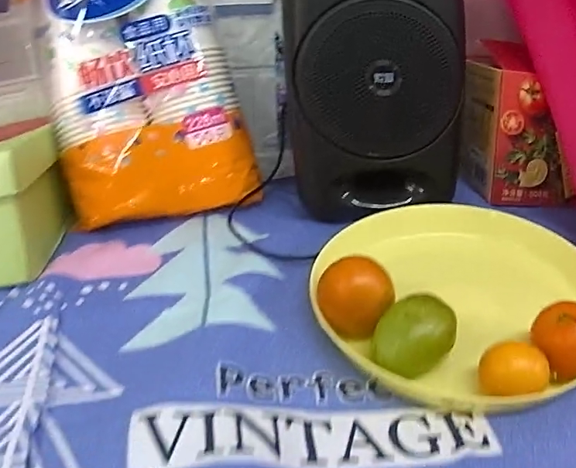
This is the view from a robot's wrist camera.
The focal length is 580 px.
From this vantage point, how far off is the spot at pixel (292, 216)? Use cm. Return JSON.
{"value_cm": 43.7}
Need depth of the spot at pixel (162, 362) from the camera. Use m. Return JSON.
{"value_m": 0.288}
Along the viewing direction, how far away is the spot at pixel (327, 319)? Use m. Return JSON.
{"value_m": 0.302}
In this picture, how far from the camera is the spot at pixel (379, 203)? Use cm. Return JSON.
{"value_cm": 42.6}
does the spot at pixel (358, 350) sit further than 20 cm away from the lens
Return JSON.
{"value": true}
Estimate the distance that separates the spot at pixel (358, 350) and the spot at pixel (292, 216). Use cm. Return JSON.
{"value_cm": 16.7}
